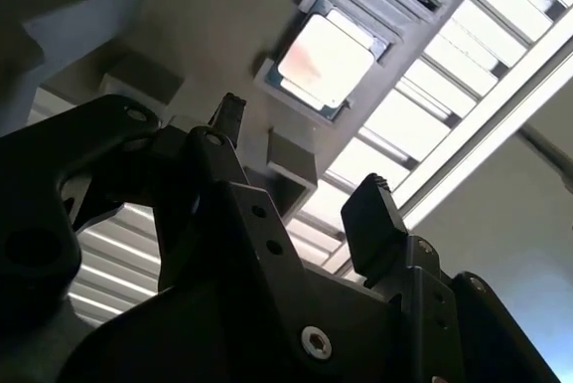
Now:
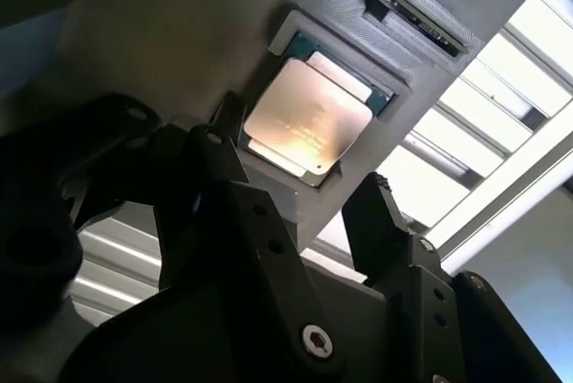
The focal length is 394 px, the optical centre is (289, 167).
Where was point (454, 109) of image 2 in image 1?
[437, 61]
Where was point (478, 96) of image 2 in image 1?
[456, 52]
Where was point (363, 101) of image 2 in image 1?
[367, 48]
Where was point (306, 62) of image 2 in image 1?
[325, 17]
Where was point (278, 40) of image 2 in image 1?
[305, 1]
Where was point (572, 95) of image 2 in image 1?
[527, 49]
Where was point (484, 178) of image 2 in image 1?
[461, 118]
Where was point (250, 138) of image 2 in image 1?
[282, 77]
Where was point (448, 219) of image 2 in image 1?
[434, 154]
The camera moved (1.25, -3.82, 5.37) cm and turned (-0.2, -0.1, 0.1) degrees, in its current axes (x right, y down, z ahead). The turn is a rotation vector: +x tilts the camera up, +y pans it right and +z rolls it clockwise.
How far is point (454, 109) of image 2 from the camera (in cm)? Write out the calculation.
Match in image 1: (437, 61)
Lens distortion: small
Without the rotation = (437, 61) rotated by (0.2, 0.1, -0.1) degrees = (438, 59)
Shift in y = 59 - 109 = -50 px
Pixels from centre = 59 - 167 = -108 px
Depth = (focal length * move down - pixels from centre * move ahead) / shift = (394 * (-3.82) - (-108) * 5.37) / (-50) = (-1505.08 - (-579.96)) / (-50) = -925.12 / (-50) = 18.5 cm
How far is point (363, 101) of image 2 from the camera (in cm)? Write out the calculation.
Match in image 1: (367, 48)
Lens distortion: small
Without the rotation = (367, 48) rotated by (0.2, 0.1, -0.1) degrees = (368, 46)
Shift in y = 46 - 101 = -55 px
Pixels from centre = 46 - 167 = -121 px
Depth = (focal length * move down - pixels from centre * move ahead) / shift = (394 * (-3.82) - (-121) * 5.37) / (-55) = (-1505.08 - (-649.77)) / (-55) = -855.31 / (-55) = 15.6 cm
